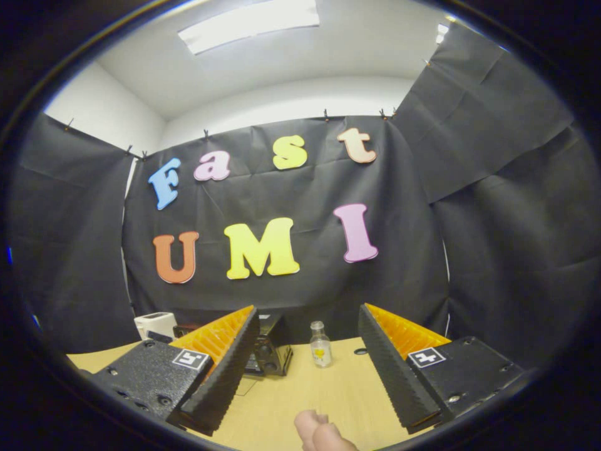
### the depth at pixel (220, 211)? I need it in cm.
Looks like 102 centimetres.

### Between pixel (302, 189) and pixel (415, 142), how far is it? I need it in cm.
That's roughly 76 centimetres.

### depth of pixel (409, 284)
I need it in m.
Estimated at 0.83 metres.

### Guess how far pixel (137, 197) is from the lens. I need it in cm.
Somewhere near 94 centimetres.

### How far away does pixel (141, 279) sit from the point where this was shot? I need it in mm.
That's 830 millimetres.

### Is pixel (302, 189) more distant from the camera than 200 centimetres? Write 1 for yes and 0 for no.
0

